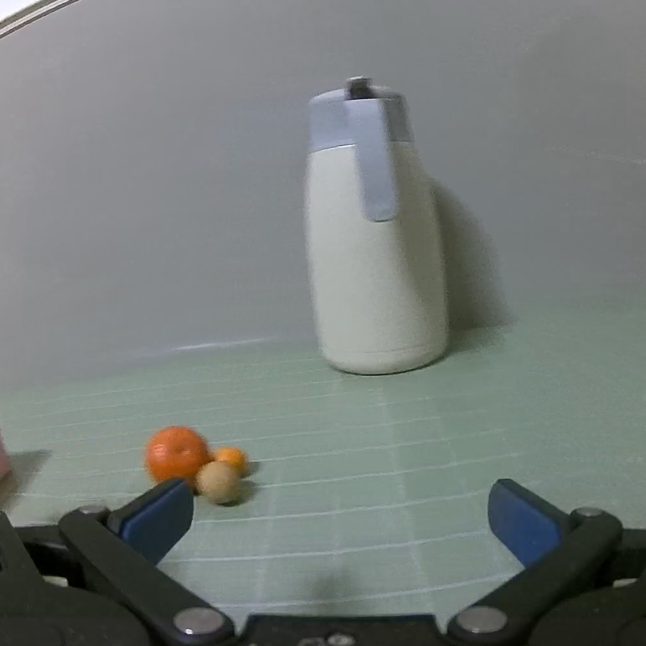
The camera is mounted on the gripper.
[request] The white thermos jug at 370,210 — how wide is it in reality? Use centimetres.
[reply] The span of the white thermos jug at 370,210 from edge to edge is 12.7 centimetres.
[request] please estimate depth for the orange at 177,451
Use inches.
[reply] The orange at 177,451 has a depth from the camera of 11.2 inches.
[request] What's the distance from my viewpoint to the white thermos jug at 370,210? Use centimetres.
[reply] In camera coordinates, the white thermos jug at 370,210 has a depth of 36.3 centimetres.
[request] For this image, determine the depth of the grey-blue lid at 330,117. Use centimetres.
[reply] The z-distance from the camera to the grey-blue lid at 330,117 is 39.6 centimetres.
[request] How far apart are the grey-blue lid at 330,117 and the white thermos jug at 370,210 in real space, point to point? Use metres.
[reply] A straight line from the grey-blue lid at 330,117 to the white thermos jug at 370,210 would be 0.116 metres long.
